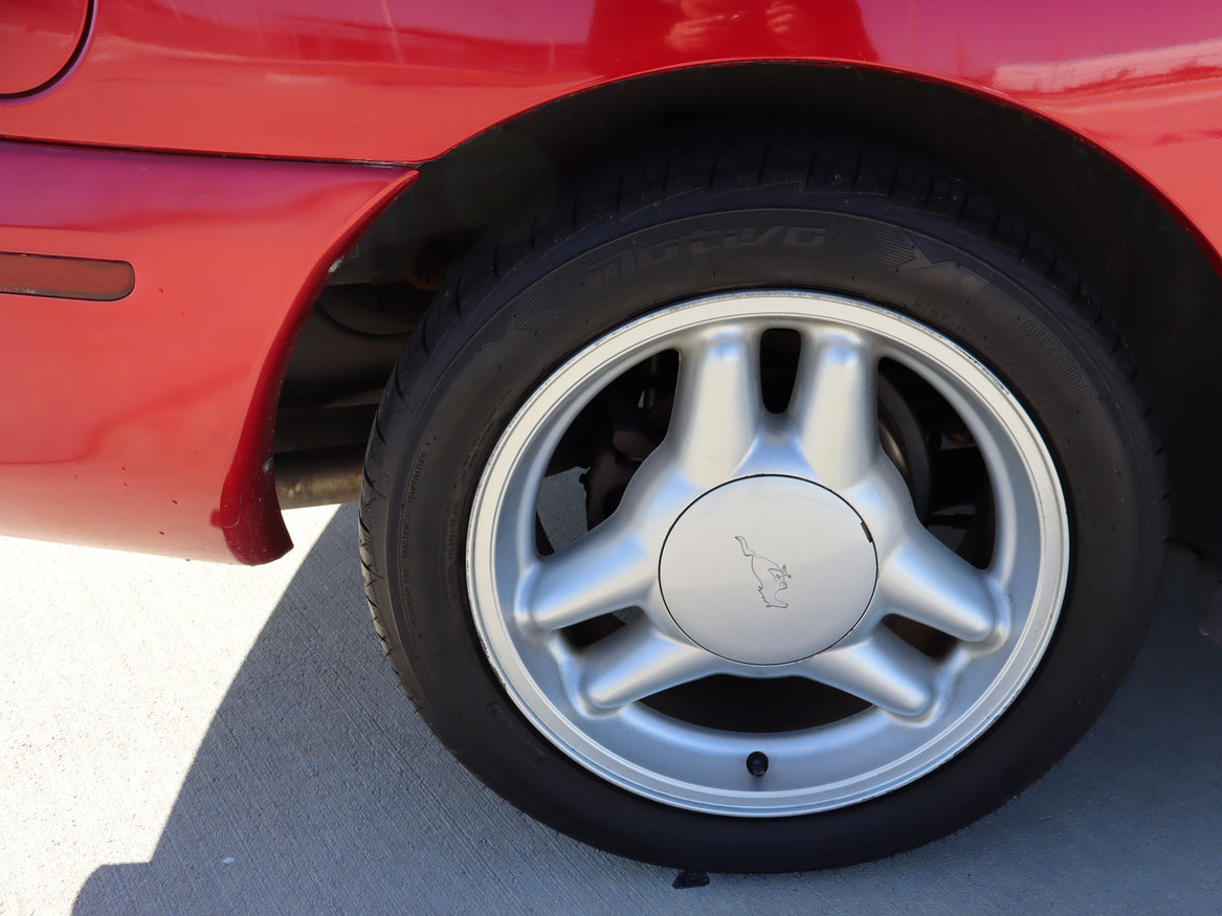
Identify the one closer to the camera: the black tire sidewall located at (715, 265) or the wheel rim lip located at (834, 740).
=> black tire sidewall
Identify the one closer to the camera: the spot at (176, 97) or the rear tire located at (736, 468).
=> spot at (176, 97)
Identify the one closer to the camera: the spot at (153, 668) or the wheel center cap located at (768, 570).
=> wheel center cap located at (768, 570)
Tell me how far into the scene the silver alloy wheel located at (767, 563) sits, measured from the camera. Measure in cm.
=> 111.5
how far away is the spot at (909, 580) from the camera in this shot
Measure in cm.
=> 114.3
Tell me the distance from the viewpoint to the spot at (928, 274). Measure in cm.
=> 101.9
